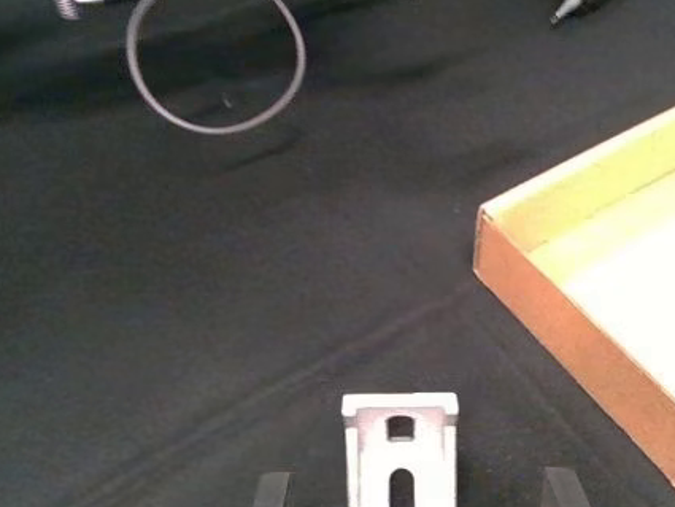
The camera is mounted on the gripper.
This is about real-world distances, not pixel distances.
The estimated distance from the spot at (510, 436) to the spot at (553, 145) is 16.6 centimeters.
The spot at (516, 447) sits 22.0 centimeters from the camera.
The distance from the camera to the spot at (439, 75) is 36.8 centimeters.
